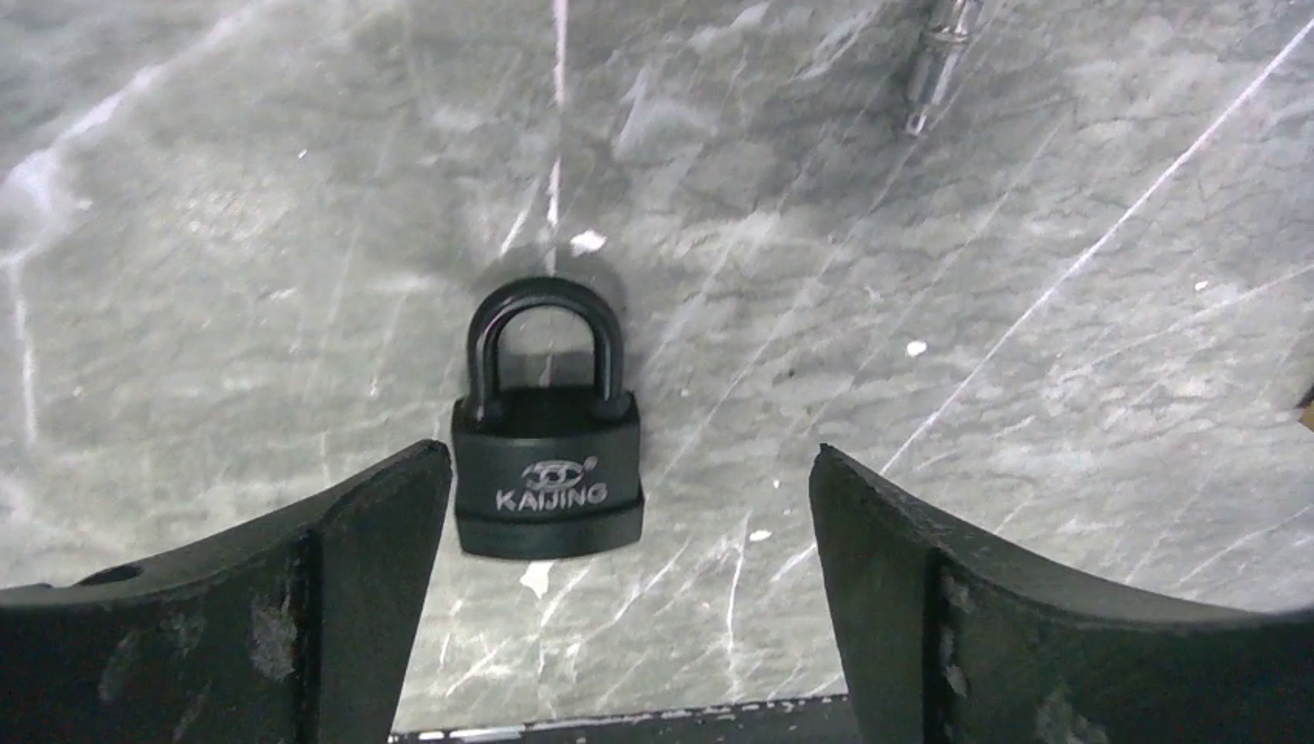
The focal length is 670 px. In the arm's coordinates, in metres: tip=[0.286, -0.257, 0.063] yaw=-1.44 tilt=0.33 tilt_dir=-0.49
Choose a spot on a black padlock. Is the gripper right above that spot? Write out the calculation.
Black padlock: at (544, 440)
Spot straight below the gripper: (603, 350)
Gap right in the image ≈ -0.019 m
Gap up in the image ≈ -0.019 m
Image right, in the arm's axes = (cos(yaw), sin(yaw)) = (cos(-1.44), sin(-1.44)) = (0.130, -0.991)
Image up, in the arm's axes = (-sin(yaw), cos(yaw)) = (0.991, 0.130)
Move = gap right * image right + gap up * image up = -0.019 * (0.130, -0.991) + (-0.019) * (0.991, 0.130) = (-0.021, 0.016) m
Target = tip + move = (0.286, -0.257) + (-0.021, 0.016) = (0.265, -0.241) m
Length of the move = sqrt((-0.021)^2 + 0.016^2) = 0.026 m
Lined up (within 0.02 m)? 0.026 >= 0.02, so no
